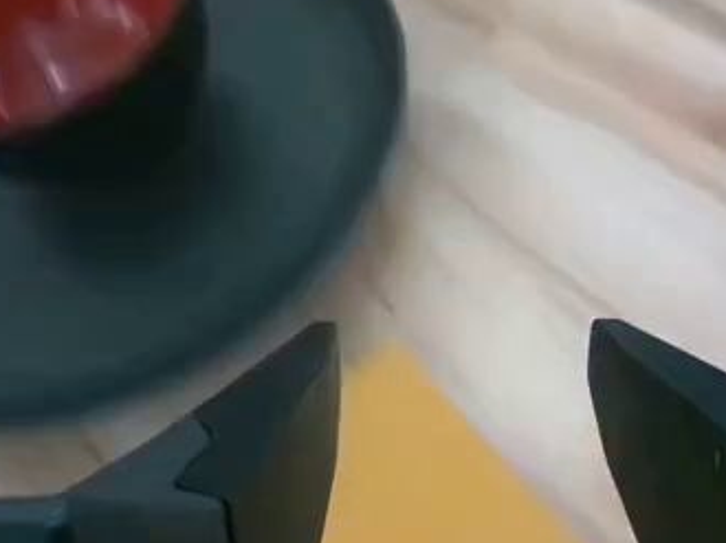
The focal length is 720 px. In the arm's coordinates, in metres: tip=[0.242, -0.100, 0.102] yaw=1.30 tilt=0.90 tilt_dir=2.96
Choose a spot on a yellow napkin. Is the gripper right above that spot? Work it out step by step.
Yellow napkin: pixel (447, 541)
Where the gripper would land: (480, 482)
Error right in the image ~ -0.009 m
Error up in the image ~ -0.016 m
Image right, in the arm's axes = (cos(yaw), sin(yaw)) = (cos(1.30), sin(1.30)) = (0.267, 0.964)
Image up, in the arm's axes = (-sin(yaw), cos(yaw)) = (-0.964, 0.267)
Move = error right * image right + error up * image up = -0.009 * (0.267, 0.964) + (-0.016) * (-0.964, 0.267) = (0.013, -0.013) m
Target = tip + move = (0.242, -0.100) + (0.013, -0.013) = (0.255, -0.113) m
Length of the move = sqrt(0.013**2 + (-0.013)**2) = 0.018 m
Lined up (within 0.02 m)? 0.018 < 0.02, so yes
